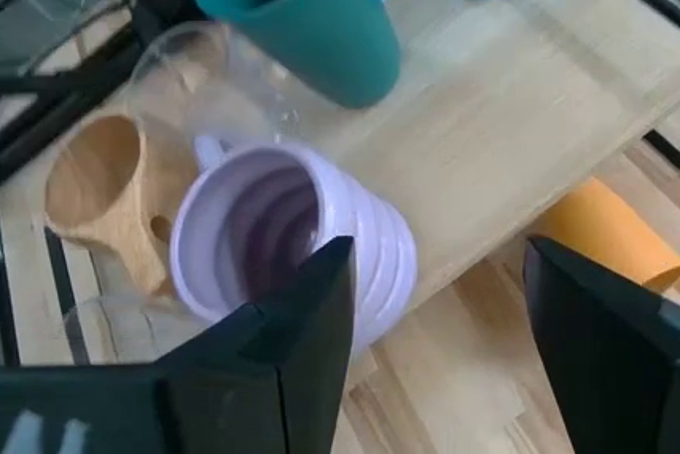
Looking through the camera, which side of the tan mug at x=99, y=183 does the orange cup at x=605, y=239 not sit on, left or right?
1: left
2: right
1
Which side of centre would the tan mug at x=99, y=183 appear on in a copy of this photo wrongly mirrored left-to-right once, right or left?
1: right
2: left
1
Suppose a calibration error shifted a marker from the lavender mug at x=276, y=231 to the orange cup at x=605, y=239. In which direction is the shift, left or right?
1: right
2: left
1
